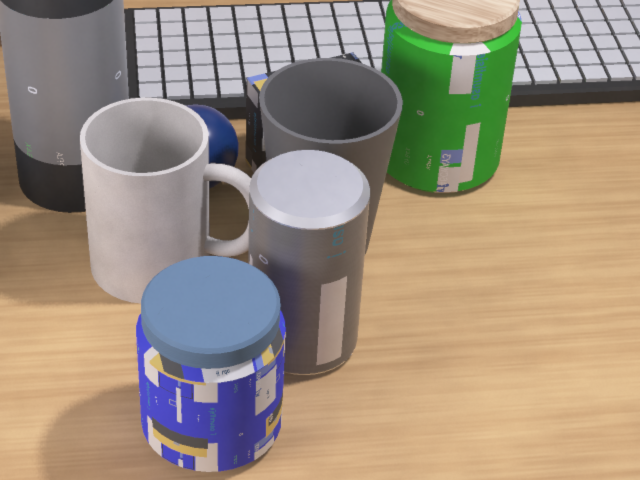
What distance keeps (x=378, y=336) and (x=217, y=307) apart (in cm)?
15.5

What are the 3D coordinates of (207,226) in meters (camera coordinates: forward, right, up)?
(0.892, -0.069, 0.008)

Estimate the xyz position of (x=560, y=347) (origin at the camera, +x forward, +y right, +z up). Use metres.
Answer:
(0.881, 0.145, -0.065)

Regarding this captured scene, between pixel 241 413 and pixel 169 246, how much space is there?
14.2 cm

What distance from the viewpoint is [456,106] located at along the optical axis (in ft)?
3.05

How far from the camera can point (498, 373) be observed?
86.3 cm

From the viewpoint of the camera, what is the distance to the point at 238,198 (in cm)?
97.1

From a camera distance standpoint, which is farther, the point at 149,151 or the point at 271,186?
the point at 149,151

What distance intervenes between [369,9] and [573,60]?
16.1 centimetres

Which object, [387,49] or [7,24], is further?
[387,49]

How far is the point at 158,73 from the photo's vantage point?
1.04 m

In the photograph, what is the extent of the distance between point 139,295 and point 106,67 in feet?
0.46

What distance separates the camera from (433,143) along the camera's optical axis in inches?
37.39

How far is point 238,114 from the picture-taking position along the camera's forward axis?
1031 mm

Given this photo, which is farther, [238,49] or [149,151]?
[238,49]

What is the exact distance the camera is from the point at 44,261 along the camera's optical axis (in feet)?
3.01

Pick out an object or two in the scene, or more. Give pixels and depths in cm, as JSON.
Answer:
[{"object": "mug", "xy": [151, 204], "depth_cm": 84.1}, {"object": "jar", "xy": [211, 363], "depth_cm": 73.9}]

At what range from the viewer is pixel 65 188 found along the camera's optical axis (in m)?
0.94
